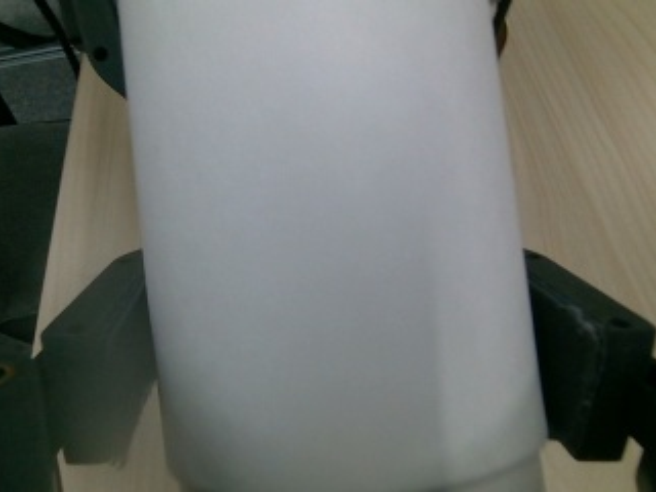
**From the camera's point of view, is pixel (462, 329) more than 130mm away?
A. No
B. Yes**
A

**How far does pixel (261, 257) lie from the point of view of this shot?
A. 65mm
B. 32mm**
A

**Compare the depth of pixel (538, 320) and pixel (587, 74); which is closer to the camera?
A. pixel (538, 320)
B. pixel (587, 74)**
A

